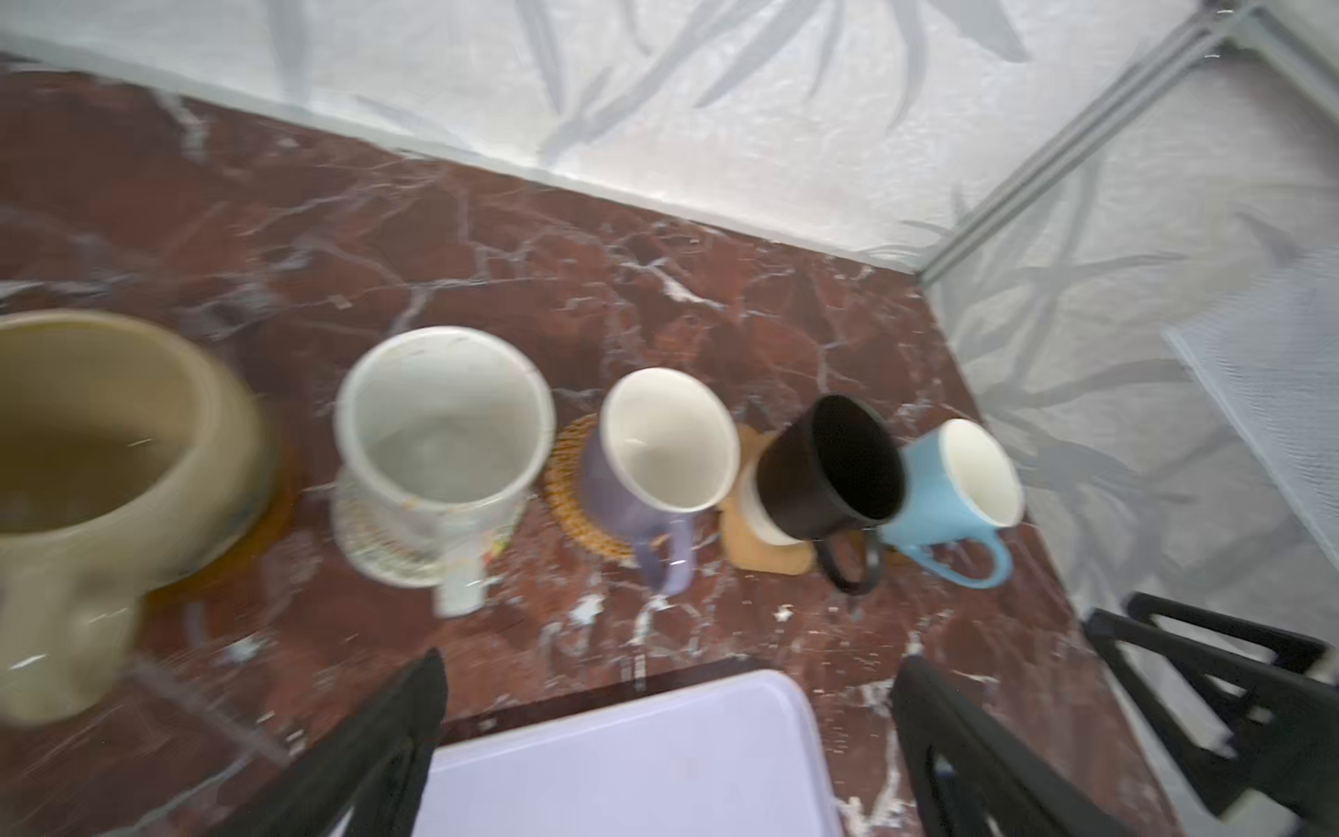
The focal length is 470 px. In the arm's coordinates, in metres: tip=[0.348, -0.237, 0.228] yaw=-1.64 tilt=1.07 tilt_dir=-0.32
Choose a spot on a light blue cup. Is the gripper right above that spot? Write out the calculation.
Light blue cup: pixel (941, 518)
Where the gripper would land: (499, 715)
Gap right in the picture ≈ 0.297 m
Gap up in the picture ≈ 0.122 m
Picture right, in the arm's axes = (cos(yaw), sin(yaw)) = (cos(-1.64), sin(-1.64)) = (-0.069, -0.998)
Picture up, in the arm's axes = (-sin(yaw), cos(yaw)) = (0.998, -0.069)
Move = gap right × picture right + gap up × picture up = 0.297 × (-0.069, -0.998) + 0.122 × (0.998, -0.069) = (0.101, -0.305) m
Goal = tip + move = (0.348, -0.237) + (0.101, -0.305) = (0.449, -0.542) m
Length of the move = √(0.101² + (-0.305)²) = 0.321 m
Lined up (within 0.02 m)? 0.321 ≥ 0.02, so no
